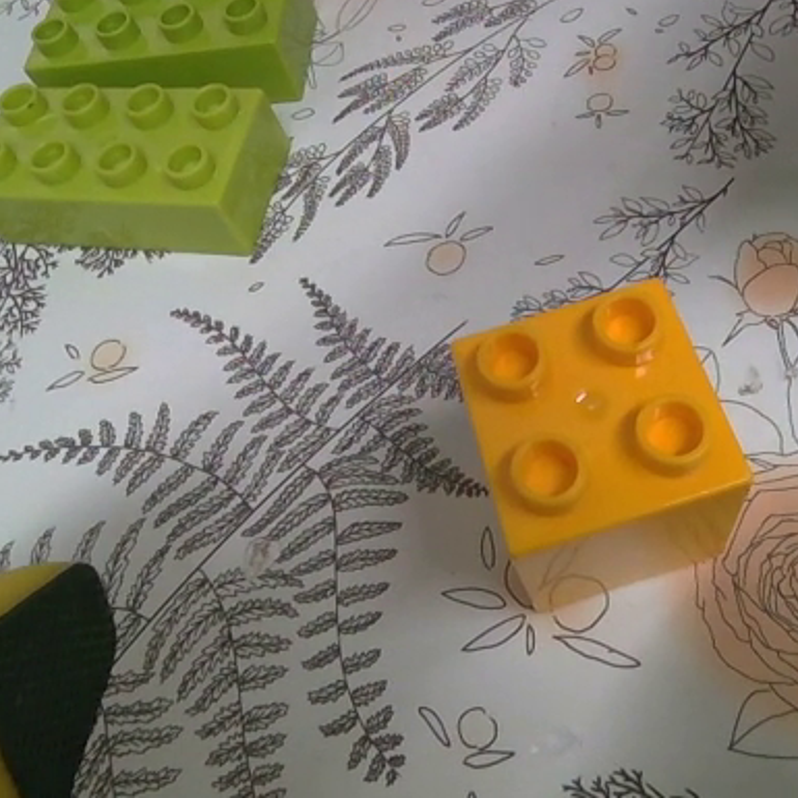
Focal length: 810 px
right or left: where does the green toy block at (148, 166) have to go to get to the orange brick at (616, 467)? right
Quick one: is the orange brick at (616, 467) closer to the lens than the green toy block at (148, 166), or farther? closer
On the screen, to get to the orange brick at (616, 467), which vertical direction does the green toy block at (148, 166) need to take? down
